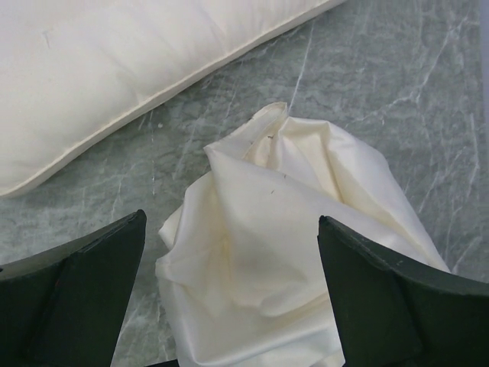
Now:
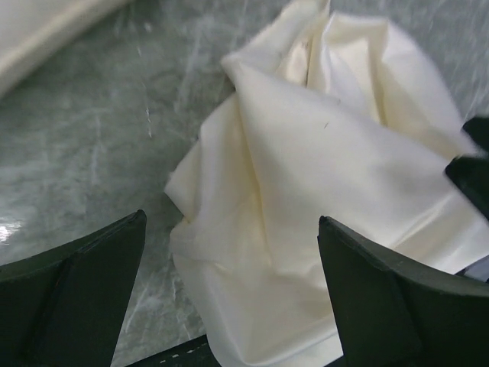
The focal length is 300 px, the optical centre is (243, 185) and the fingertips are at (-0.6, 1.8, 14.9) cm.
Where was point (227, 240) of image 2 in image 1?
[197, 271]
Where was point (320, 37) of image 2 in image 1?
[277, 132]
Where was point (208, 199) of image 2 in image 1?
[184, 238]
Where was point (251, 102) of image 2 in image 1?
[219, 174]
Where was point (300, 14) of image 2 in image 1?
[268, 117]
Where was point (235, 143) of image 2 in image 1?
[212, 203]
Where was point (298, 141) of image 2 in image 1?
[251, 201]
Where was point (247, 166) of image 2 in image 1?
[219, 219]
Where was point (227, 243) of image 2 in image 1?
[197, 273]
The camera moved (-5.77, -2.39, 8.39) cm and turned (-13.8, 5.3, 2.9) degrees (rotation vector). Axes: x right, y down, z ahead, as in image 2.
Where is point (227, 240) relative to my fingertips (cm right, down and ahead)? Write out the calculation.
Same point in image 1: (197, 271)
Lens distortion: small
Corrected for the turn = (197, 271) rotated by (13.8, -5.3, -2.9) degrees = (173, 200)
Disparity in x = 173 - 227 = -54 px
Pixels from centre = 173 - 243 = -70 px
Depth = (focal length * move right - pixels from centre * move ahead) / disparity = (300 * (-5.77) - (-70) * 8.39) / (-54) = (-1731 - (-587.3)) / (-54) = -1143.7 / (-54) = 21.2 cm
Right of the camera = (x - centre x) * depth / focal length = (227 - 243) * 21.2 / 300 = -1.1 cm
Down from the camera = (y - centre y) * depth / focal length = (240 - 185) * 21.2 / 300 = 3.9 cm
From the fingertips = (right, down, depth) - fingertips = (-1.1, 3.9, 21.2) - (-0.6, 1.8, 14.9) = (-0.5, 2.1, 6.3) cm
Between the fingers? no
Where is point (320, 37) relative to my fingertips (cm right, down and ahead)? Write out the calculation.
Same point in image 1: (277, 132)
Lens distortion: small
Corrected for the turn = (277, 132) rotated by (13.8, -5.3, -2.9) degrees = (246, 52)
Disparity in x = 246 - 320 = -74 px
Pixels from centre = 246 - 243 = 3 px
Depth = (focal length * move right - pixels from centre * move ahead) / disparity = (300 * (-5.77) - 3 * 8.39) / (-74) = (-1731 - 25.17) / (-74) = -1756.17 / (-74) = 23.7 cm
Right of the camera = (x - centre x) * depth / focal length = (320 - 243) * 23.7 / 300 = 6.1 cm
Down from the camera = (y - centre y) * depth / focal length = (37 - 185) * 23.7 / 300 = -11.7 cm
From the fingertips = (right, down, depth) - fingertips = (6.1, -11.7, 23.7) - (-0.6, 1.8, 14.9) = (6.7, -13.5, 8.8) cm
Between the fingers? no
